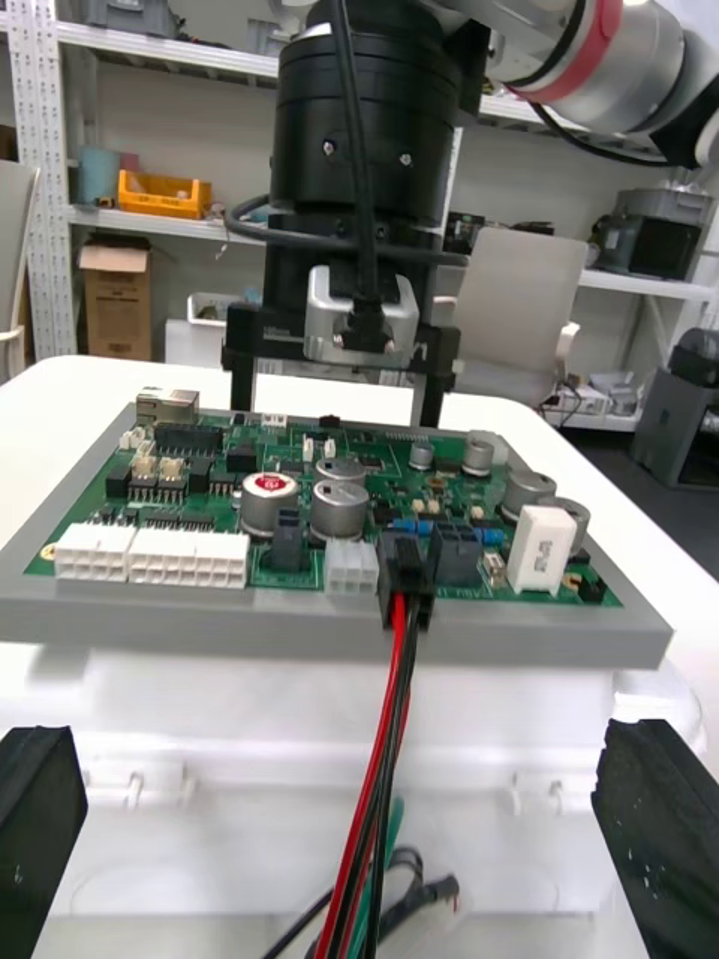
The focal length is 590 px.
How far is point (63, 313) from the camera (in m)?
2.452
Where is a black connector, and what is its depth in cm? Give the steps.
Pixel: (400, 561)
Opposite edges: (379, 580), (432, 580)
Apparent size = 432 - 379 = 53 px
Physical size ~ 1.5 cm
Depth = focal length * physical size / apparent size = 590 * 1.5 / 53 = 16.7 cm
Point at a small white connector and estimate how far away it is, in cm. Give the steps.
Pixel: (345, 567)
Opposite edges: (324, 567), (378, 567)
Apparent size = 378 - 324 = 54 px
Physical size ~ 1.5 cm
Depth = focal length * physical size / apparent size = 590 * 1.5 / 54 = 16.4 cm
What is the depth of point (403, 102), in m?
0.238
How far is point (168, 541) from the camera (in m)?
0.165
